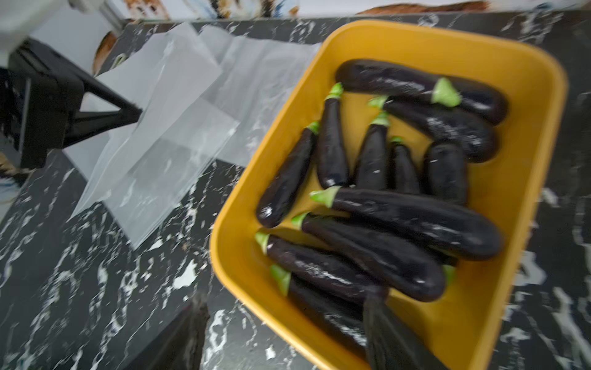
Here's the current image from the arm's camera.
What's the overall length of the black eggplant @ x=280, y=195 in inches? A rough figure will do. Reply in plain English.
Lengthwise, the black eggplant @ x=280, y=195 comes in at around 5 in.

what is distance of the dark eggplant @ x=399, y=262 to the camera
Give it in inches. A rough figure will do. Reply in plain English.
The camera sees the dark eggplant @ x=399, y=262 at a depth of 7 in.

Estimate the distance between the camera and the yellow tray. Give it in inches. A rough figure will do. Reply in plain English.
The camera depth at the yellow tray is 7 in.

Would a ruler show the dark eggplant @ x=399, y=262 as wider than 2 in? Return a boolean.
False

